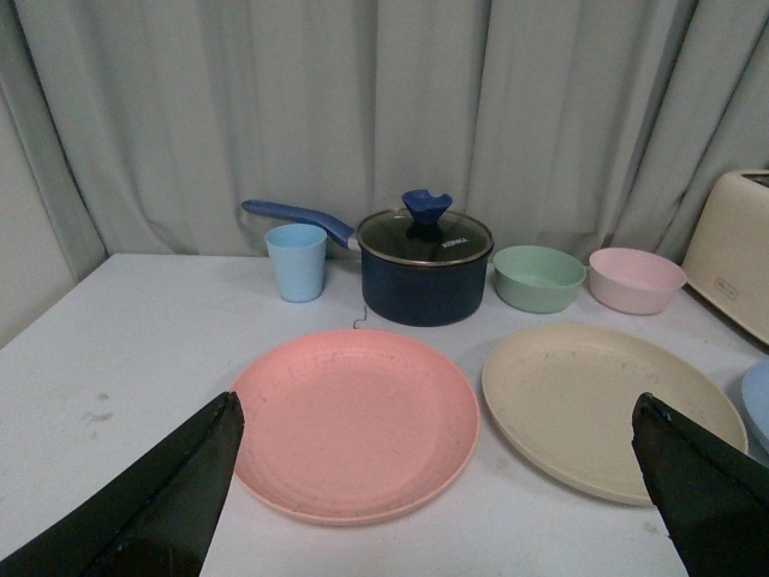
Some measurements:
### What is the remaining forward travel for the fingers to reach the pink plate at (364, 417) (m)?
0.254 m.

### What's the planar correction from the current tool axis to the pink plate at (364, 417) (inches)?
Left by 1.1 in and down by 10.0 in.

